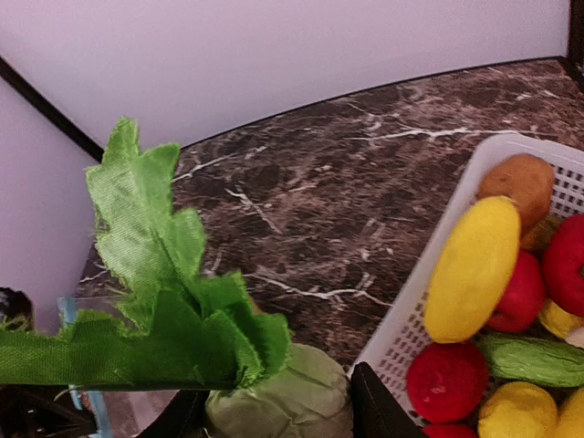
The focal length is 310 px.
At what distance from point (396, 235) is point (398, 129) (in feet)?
0.609

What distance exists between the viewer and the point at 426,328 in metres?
0.209

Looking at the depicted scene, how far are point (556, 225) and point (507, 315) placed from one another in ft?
0.318

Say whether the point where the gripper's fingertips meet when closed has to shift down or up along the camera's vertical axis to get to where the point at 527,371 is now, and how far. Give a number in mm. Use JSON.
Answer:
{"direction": "down", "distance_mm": 77}

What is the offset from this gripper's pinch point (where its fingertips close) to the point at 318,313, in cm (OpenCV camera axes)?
(4.0, 5.9, 26.6)

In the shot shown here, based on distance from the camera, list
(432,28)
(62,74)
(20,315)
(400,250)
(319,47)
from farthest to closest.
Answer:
(62,74) > (319,47) > (432,28) > (400,250) > (20,315)

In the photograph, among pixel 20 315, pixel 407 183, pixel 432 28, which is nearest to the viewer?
pixel 20 315

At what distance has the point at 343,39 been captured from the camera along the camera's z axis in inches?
18.99

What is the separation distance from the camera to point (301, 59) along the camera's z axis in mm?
532

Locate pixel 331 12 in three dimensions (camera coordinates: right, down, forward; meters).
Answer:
(0.081, -0.348, 0.442)

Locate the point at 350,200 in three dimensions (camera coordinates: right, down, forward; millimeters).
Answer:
(92, -27, 422)

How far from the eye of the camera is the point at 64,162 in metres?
0.731

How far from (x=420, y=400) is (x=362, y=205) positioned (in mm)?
261

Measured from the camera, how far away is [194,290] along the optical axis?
0.063 meters

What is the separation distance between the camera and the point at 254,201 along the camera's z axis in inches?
20.16

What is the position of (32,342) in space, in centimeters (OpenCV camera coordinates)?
(-5.6, 2.7, 5.0)

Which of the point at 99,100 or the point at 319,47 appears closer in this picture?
the point at 319,47

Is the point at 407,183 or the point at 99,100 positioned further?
the point at 99,100

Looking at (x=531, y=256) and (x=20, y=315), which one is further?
(x=531, y=256)

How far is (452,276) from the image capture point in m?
0.187

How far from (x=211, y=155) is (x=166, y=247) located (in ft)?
2.040

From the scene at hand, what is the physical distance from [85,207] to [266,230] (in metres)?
0.633

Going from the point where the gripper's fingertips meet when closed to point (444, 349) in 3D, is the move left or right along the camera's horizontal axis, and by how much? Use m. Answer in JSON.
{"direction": "right", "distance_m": 0.127}

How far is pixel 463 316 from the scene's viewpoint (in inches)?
7.24

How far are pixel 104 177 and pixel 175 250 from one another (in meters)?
0.025

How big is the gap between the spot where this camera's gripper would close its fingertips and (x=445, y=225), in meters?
0.197

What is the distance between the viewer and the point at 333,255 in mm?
392
